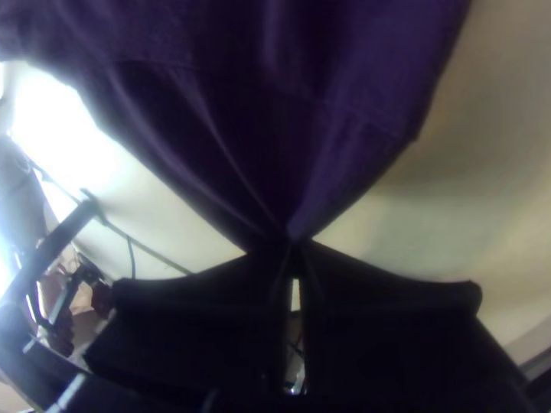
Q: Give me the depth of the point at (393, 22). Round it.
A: approx. 8 cm
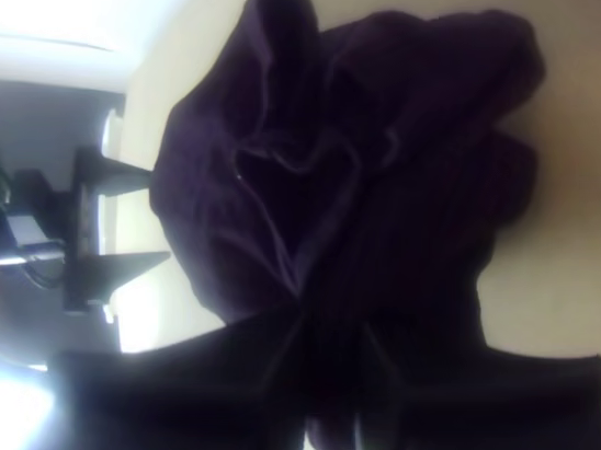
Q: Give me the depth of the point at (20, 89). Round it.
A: approx. 135 cm
